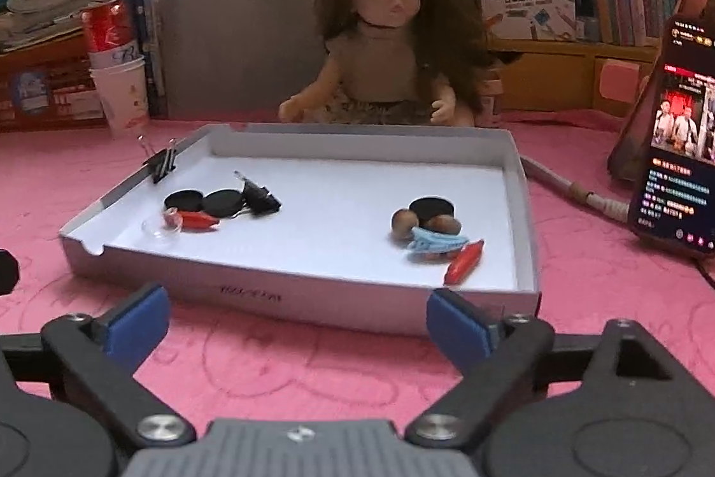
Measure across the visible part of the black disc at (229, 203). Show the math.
Physical size ≈ 3.5 cm
Edge pixels: (202, 203), (244, 203)
Apparent size = 244 − 202 = 42 px
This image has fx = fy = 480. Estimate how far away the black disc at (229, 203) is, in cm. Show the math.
Depth = focal length × physical size / apparent size = 480 × 3.5 / 42 = 40.0 cm
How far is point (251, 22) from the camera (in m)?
0.59
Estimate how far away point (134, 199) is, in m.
0.38
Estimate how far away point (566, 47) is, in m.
0.48
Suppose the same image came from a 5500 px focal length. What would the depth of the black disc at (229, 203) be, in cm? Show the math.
Depth = focal length × physical size / apparent size = 5500 × 3.5 / 42 = 458.3 cm
